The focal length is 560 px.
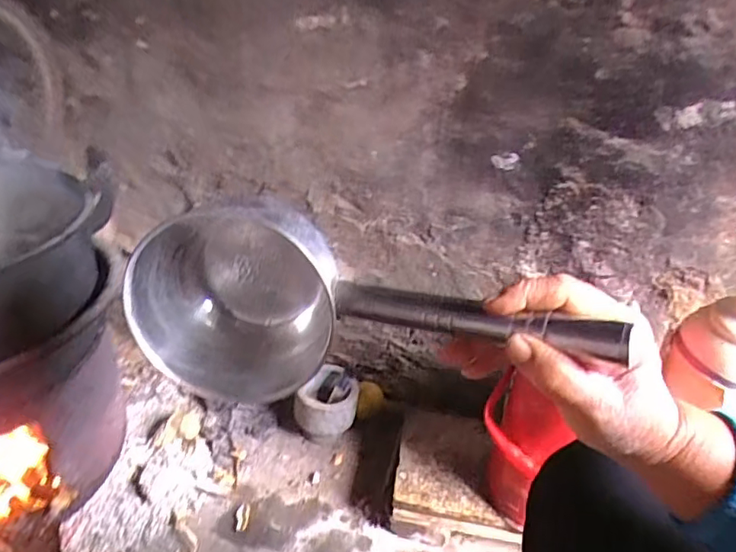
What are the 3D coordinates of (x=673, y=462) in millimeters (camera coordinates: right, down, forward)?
(174, 106, 321)

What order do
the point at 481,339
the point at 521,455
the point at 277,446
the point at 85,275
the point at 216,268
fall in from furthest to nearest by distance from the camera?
the point at 277,446 → the point at 521,455 → the point at 85,275 → the point at 216,268 → the point at 481,339

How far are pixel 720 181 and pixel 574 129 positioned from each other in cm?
20.9

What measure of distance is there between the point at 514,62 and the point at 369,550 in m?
0.712

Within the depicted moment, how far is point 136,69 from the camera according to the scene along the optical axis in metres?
0.822

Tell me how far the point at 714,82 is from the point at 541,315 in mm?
553

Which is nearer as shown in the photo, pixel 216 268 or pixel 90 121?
pixel 216 268

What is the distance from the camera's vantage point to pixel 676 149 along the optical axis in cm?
73.0

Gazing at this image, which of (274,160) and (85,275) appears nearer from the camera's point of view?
(85,275)

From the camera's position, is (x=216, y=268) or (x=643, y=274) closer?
(x=216, y=268)

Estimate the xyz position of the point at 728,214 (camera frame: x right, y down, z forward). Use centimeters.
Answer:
(49.3, -8.4, 77.0)

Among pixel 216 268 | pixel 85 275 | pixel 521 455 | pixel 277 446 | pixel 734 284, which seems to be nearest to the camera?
pixel 216 268

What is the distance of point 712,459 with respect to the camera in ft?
1.044

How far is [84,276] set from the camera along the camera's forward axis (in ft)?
2.019

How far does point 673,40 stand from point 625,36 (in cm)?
5.7

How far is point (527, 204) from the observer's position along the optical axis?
0.811 meters

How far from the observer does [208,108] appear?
2.682 feet

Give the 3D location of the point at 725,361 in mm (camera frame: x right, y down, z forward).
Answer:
(422, 100, 664)

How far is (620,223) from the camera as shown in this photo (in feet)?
2.646

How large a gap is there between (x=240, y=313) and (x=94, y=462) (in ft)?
1.107

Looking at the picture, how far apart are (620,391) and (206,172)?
2.395 feet

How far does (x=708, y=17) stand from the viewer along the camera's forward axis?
0.644m

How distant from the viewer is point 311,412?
0.916m
